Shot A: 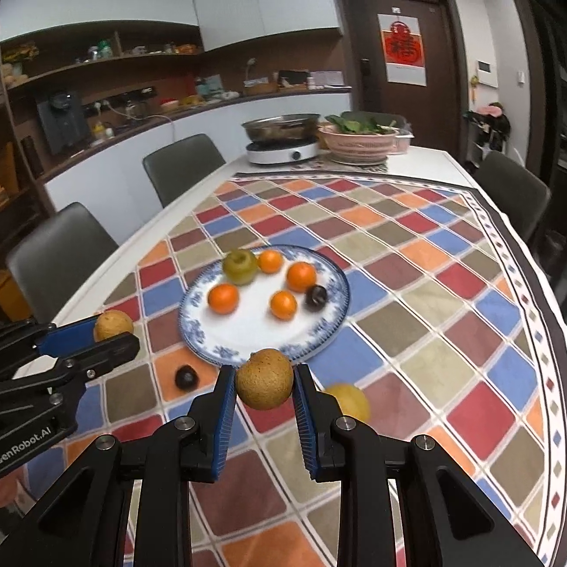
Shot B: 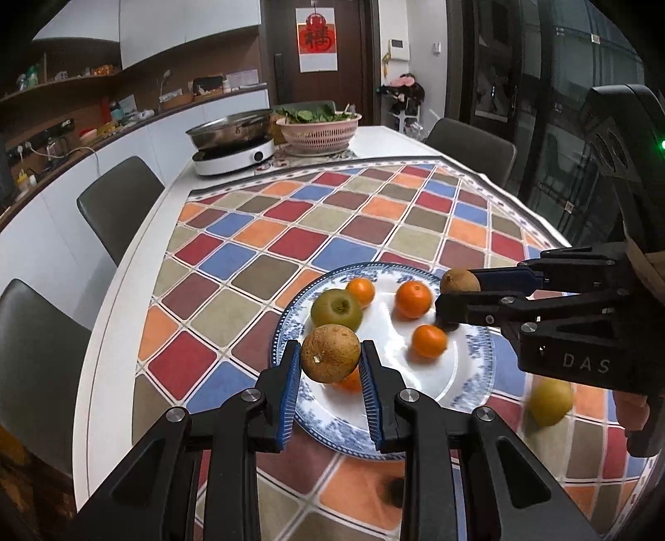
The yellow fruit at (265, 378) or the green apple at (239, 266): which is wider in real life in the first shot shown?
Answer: green apple
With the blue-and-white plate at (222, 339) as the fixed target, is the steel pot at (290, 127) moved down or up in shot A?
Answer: down
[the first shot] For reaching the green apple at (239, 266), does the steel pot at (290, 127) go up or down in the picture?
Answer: down
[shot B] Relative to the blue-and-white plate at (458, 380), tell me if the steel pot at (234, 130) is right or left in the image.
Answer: left
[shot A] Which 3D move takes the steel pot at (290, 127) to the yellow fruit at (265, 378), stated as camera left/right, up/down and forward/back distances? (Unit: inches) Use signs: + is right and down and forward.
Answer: [-2.9, 20.6, -21.2]
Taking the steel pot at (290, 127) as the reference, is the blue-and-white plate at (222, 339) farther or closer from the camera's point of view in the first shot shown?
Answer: closer
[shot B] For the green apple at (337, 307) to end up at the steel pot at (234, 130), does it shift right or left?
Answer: left
